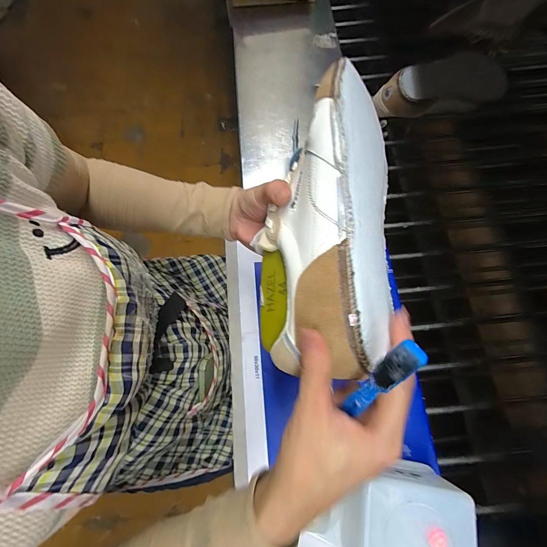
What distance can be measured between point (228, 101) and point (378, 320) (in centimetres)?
173.4

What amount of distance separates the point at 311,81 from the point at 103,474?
719 millimetres

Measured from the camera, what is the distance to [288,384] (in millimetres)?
412

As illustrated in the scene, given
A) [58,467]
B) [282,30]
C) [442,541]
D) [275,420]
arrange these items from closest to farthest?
[58,467]
[442,541]
[275,420]
[282,30]

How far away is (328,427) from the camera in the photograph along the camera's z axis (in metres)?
0.183

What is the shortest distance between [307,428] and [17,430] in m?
0.166

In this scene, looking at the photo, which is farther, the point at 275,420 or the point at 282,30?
the point at 282,30

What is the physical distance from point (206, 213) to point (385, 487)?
1.127 feet

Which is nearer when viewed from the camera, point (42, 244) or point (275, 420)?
point (42, 244)

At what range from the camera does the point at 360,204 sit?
0.711ft

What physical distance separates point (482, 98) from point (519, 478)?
84.1cm

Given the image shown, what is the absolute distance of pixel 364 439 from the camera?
0.181 m

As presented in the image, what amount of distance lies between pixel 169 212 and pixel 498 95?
677mm

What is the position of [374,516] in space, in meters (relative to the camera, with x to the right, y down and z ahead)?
(0.099, 0.236, 0.288)

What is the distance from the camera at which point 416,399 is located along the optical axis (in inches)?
16.45

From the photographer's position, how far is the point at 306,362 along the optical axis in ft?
0.632

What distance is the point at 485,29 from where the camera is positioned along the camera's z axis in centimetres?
68.7

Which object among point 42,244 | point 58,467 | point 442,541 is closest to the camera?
point 58,467

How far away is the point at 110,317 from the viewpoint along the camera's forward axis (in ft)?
0.668

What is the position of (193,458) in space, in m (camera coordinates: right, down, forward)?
(-0.114, 0.262, 0.420)

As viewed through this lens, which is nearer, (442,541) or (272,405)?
(442,541)

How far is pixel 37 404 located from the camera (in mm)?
179

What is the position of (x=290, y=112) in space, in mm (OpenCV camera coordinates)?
(35, -326, 599)
